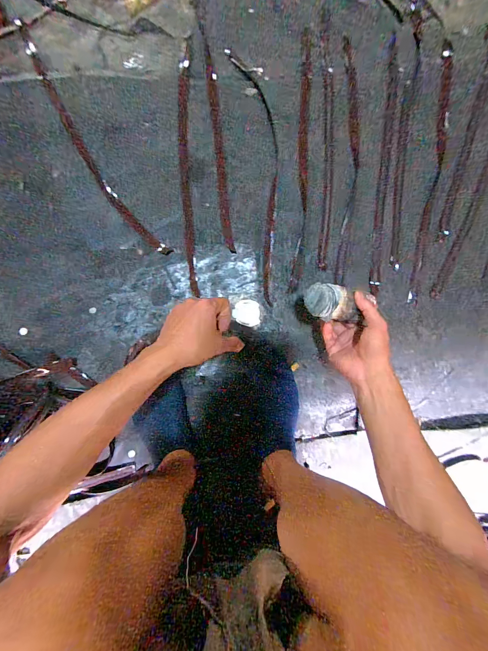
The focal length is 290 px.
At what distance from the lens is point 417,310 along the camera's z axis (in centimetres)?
55.3

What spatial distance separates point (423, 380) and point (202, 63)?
2.396 ft

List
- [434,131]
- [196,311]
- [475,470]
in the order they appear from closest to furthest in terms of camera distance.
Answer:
[196,311], [434,131], [475,470]

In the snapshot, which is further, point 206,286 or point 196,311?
point 206,286

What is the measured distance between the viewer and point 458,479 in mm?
629

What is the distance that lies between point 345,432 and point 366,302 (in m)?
0.281

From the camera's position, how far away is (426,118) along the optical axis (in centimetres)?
52.3

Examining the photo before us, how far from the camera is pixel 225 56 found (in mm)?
527

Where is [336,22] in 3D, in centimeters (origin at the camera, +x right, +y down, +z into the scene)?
(17.2, -56.3, 53.1)

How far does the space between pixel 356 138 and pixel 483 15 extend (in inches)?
13.27

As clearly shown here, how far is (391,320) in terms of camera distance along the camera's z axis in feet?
1.818

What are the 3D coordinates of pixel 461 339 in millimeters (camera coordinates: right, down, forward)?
(421, 27, 553)

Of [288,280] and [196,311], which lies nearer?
[196,311]

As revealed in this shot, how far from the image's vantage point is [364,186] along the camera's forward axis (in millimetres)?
541

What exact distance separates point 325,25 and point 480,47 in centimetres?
29.7

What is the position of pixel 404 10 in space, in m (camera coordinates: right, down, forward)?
(0.299, -0.587, 0.533)

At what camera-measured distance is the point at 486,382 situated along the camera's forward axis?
0.559 metres

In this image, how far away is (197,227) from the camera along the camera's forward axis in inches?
20.77

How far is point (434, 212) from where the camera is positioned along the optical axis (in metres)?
0.535

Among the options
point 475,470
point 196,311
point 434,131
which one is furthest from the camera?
point 475,470

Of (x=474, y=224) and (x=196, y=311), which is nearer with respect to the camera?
(x=196, y=311)

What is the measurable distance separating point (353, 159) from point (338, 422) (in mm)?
504

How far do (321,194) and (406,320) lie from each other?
291mm
